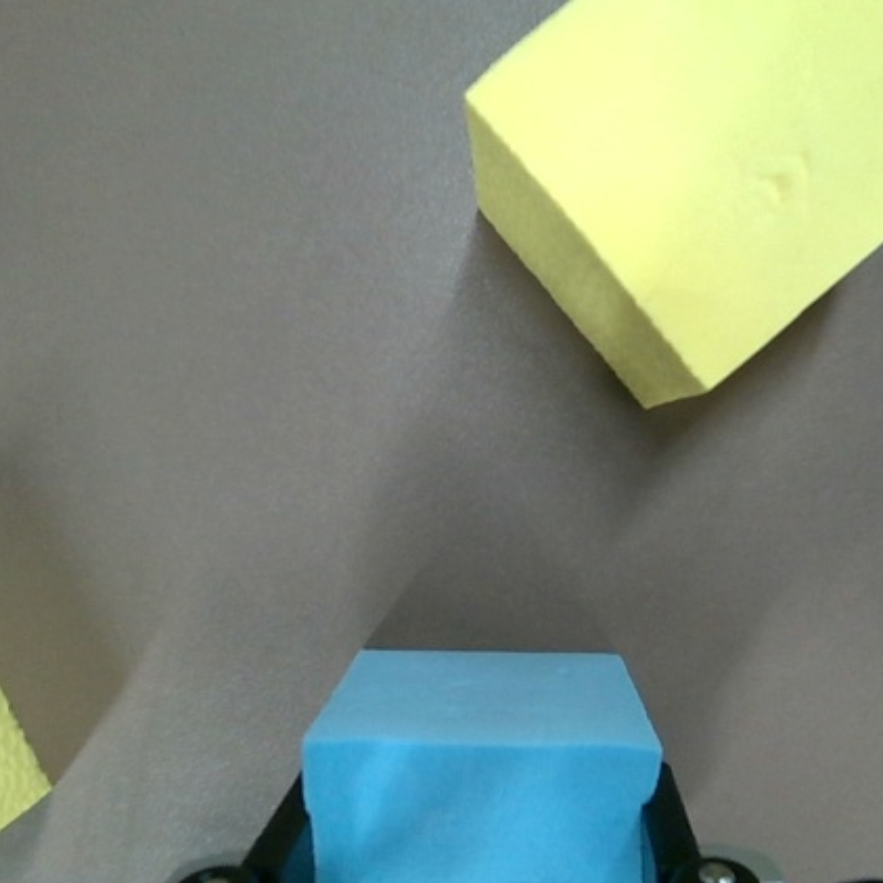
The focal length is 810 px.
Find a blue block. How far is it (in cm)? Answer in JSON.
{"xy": [480, 783], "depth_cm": 13.1}
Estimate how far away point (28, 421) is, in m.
0.181
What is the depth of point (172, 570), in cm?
18.5
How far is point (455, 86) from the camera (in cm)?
17.8
